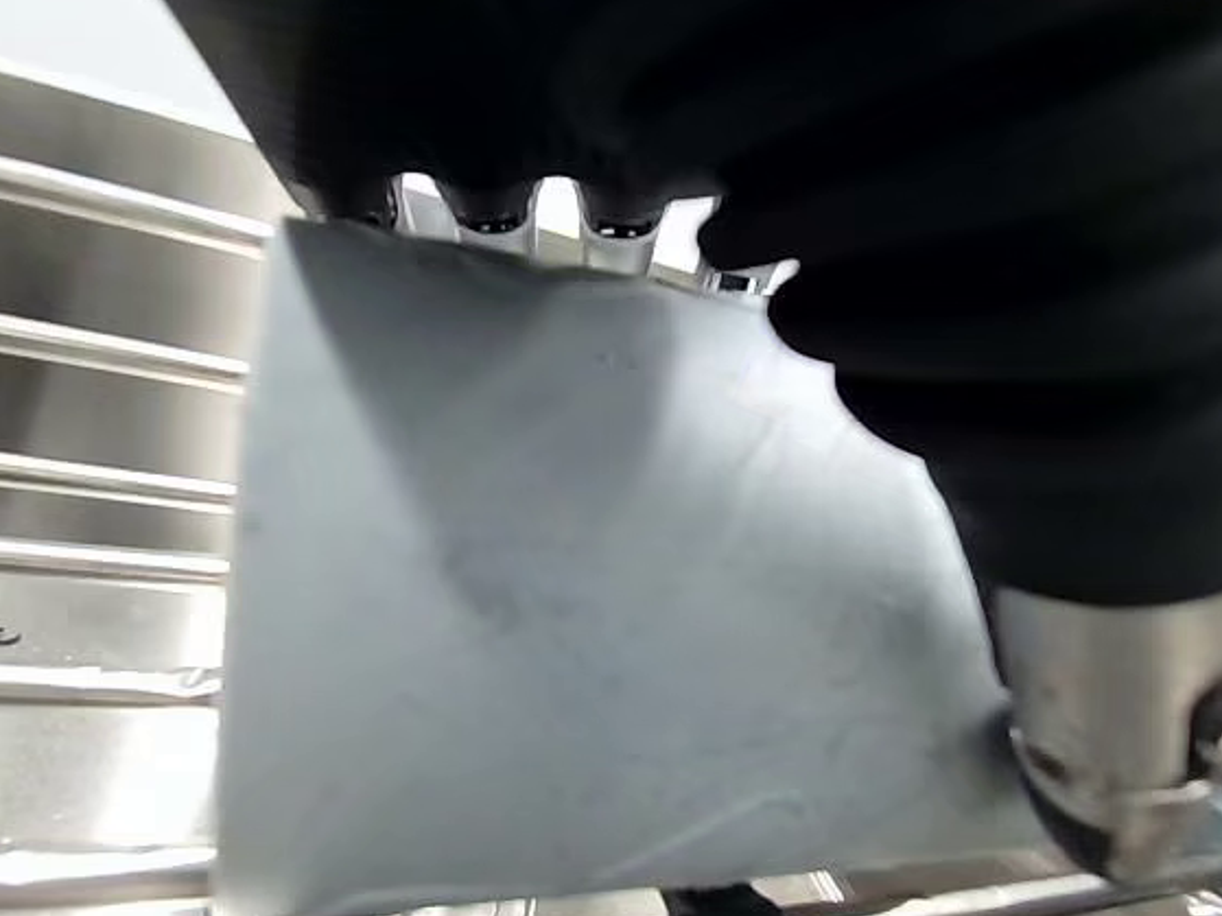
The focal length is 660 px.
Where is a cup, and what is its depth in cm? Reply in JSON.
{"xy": [576, 613], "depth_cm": 7.6}
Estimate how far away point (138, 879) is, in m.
0.079
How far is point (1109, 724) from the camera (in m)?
0.069
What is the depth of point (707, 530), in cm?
8.3
